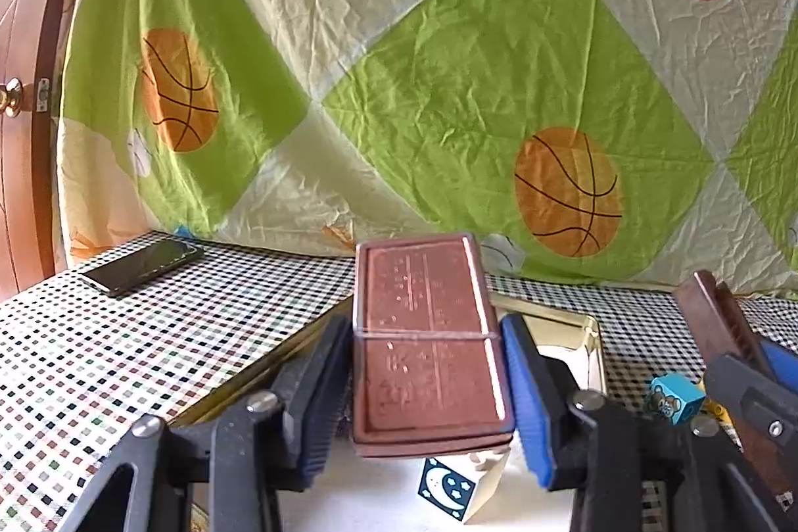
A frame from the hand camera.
Let me know whether the brown box exceeds 6 centimetres in width. Write 1 for yes and 0 for no.
0

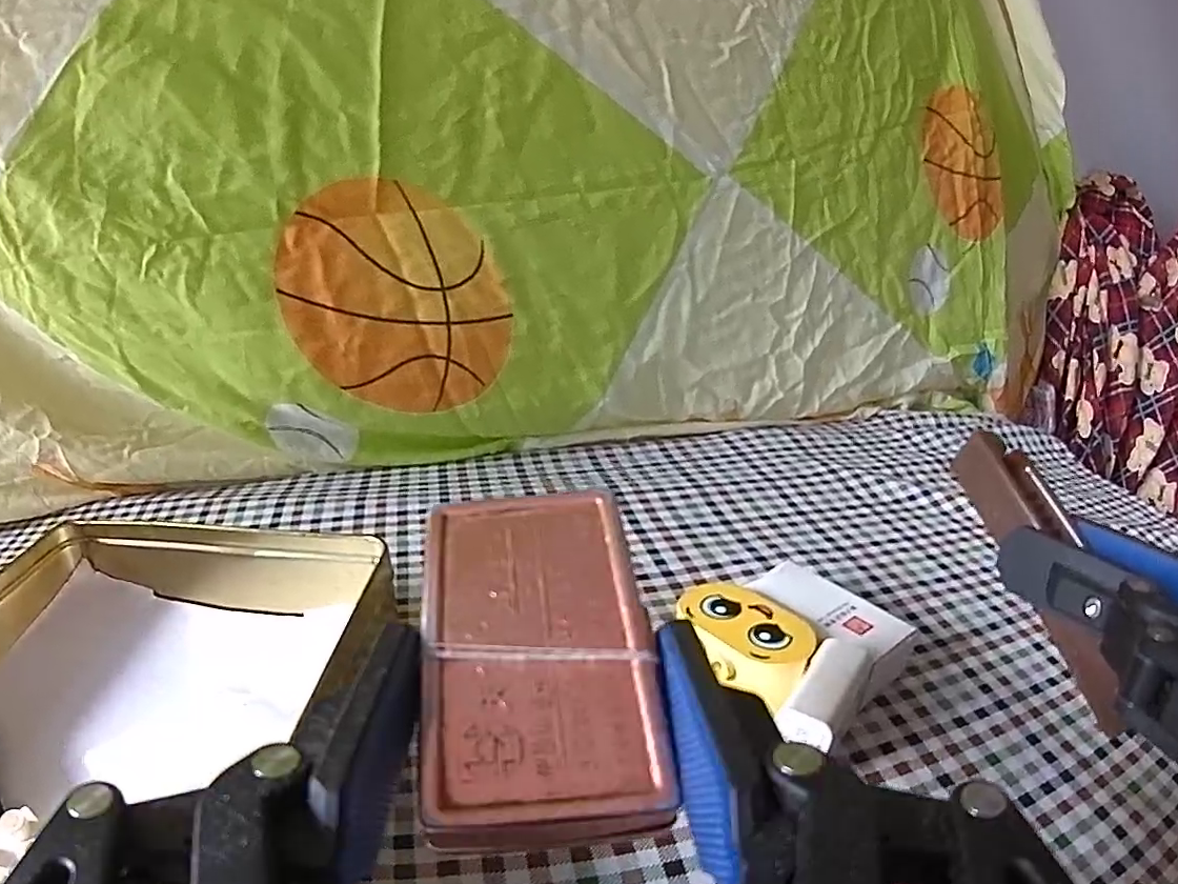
Let me know whether the pink case exceeds 2.4 centimetres in width. Write 1 for yes and 0 for no.
1

